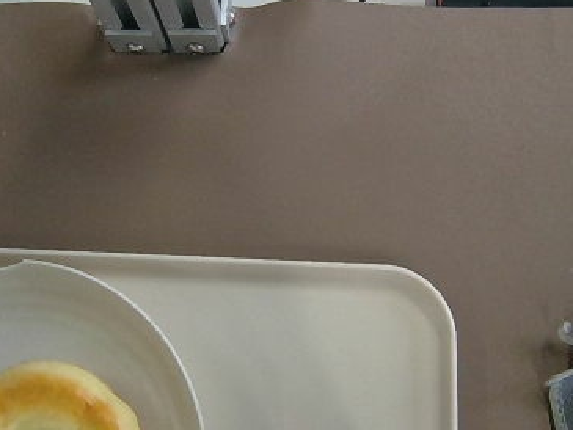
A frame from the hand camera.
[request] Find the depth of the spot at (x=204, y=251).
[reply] 37.4 cm
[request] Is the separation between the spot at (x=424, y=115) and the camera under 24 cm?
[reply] no
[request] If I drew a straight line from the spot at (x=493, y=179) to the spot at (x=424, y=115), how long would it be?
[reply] 5.0 cm
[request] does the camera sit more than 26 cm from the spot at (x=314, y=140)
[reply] yes
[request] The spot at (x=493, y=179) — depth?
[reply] 37.9 cm
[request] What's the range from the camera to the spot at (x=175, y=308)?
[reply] 36.6 cm
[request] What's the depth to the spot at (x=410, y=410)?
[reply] 35.1 cm
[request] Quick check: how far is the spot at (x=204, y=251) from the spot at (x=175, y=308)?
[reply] 3.2 cm
